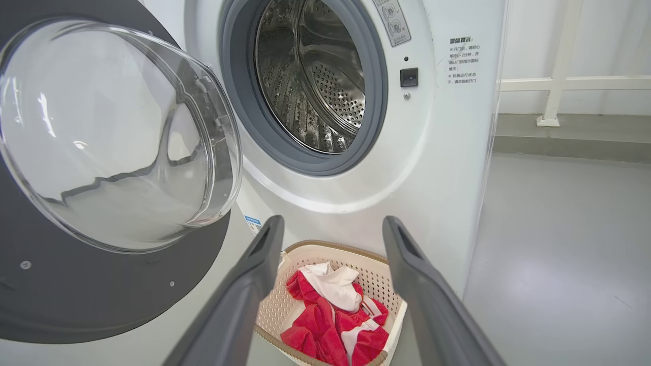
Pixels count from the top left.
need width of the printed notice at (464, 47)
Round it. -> 1 inch
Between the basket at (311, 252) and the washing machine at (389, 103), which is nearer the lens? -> the washing machine
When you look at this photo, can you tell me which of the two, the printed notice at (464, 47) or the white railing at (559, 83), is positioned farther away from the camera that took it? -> the white railing
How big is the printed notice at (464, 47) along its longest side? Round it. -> 2 inches
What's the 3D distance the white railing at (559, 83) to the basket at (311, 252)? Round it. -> 41 inches
